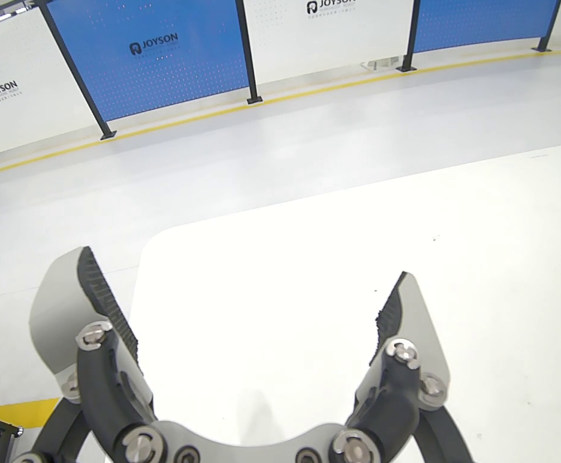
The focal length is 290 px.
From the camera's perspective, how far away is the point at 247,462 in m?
0.05

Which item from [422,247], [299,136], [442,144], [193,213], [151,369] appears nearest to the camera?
[151,369]

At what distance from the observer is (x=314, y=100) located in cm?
246.3

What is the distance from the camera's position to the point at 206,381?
0.26 m

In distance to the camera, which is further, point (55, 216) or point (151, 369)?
point (55, 216)

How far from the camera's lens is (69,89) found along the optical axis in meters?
2.06

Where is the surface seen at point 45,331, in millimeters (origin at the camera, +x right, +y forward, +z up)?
(-76, 80, -32)

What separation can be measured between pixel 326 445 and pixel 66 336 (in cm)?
8.4

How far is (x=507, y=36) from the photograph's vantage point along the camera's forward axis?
2673 mm

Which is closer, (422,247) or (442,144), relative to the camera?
(422,247)

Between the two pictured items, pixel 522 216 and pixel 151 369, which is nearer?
pixel 151 369

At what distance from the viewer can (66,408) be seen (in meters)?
0.07

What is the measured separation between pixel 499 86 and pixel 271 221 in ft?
9.13

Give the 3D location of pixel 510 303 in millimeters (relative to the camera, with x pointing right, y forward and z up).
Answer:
(230, 297, -72)

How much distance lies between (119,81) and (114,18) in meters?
0.40

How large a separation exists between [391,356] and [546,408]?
251mm

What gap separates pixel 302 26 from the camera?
238.2 cm

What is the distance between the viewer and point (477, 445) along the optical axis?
210mm

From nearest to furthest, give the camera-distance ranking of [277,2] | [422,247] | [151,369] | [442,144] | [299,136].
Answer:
[151,369] < [422,247] < [442,144] < [299,136] < [277,2]

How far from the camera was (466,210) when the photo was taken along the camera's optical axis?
398mm

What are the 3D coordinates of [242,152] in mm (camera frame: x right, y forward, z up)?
(-254, 1946, 525)

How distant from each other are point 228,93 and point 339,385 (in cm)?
264.3

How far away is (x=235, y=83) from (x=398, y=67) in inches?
57.42
